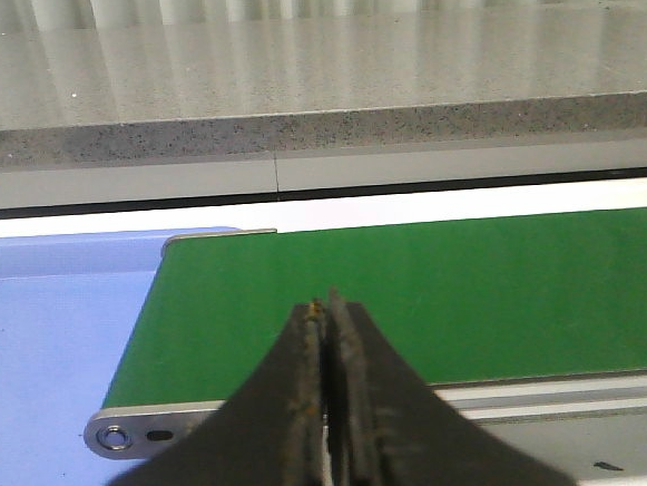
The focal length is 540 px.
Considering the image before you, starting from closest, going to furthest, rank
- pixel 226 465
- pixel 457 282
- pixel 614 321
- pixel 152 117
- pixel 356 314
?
pixel 226 465
pixel 356 314
pixel 614 321
pixel 457 282
pixel 152 117

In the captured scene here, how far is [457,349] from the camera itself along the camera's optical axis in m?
0.27

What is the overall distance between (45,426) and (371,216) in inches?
12.35

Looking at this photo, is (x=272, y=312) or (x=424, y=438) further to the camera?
(x=272, y=312)

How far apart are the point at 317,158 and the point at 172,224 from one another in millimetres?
156

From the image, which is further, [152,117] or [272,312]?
[152,117]

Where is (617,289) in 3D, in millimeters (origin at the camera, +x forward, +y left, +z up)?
(305, -162, -25)

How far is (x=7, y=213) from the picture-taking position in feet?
1.81

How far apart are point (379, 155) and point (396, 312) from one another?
0.911 ft

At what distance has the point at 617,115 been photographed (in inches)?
21.25

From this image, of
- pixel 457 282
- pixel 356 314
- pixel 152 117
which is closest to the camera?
pixel 356 314

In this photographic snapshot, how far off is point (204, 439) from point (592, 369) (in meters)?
0.23

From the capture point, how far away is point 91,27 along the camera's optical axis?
3.139ft

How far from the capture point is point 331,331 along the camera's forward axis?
113mm

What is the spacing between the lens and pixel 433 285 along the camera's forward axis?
1.040 ft

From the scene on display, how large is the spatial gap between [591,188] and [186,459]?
22.12 inches

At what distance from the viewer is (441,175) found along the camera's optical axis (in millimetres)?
562

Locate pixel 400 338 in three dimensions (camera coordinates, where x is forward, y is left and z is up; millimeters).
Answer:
(280, -39, -48)

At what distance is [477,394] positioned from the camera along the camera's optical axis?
250mm

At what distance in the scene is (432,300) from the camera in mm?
305

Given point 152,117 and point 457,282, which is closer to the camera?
point 457,282

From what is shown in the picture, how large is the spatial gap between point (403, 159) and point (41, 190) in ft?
1.19

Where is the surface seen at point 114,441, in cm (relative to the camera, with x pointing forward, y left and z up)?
(24.9, 9.3, -8.8)
